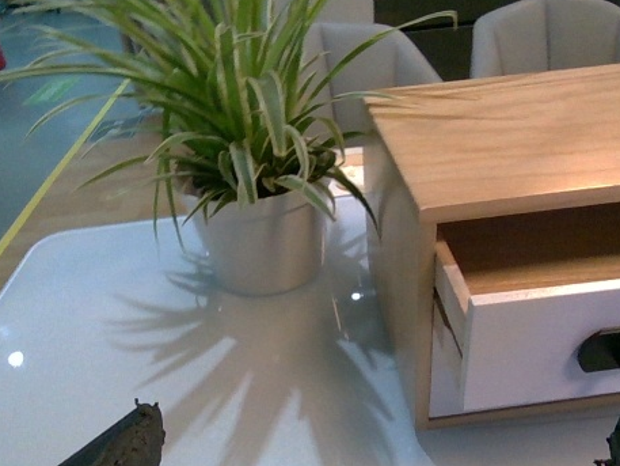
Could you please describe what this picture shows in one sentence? A potted plant with long green and pale-edged leaves stands on a glossy white table beside a wooden cabinet with an open drawer, with grey chairs in the background.
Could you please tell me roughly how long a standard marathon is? About 42.2 kilometres
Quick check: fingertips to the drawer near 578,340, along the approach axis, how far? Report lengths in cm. 16.8 centimetres.
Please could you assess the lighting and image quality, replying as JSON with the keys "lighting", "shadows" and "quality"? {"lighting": "indoor, with bright reflections on the tabletop", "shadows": "clear leaf-shaped shadows on the table", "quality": "slightly grainy but easy to make out"}
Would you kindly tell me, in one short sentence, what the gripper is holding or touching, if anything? The gripper doesn't appear to be holding or touching anything.
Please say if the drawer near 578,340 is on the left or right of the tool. Right.
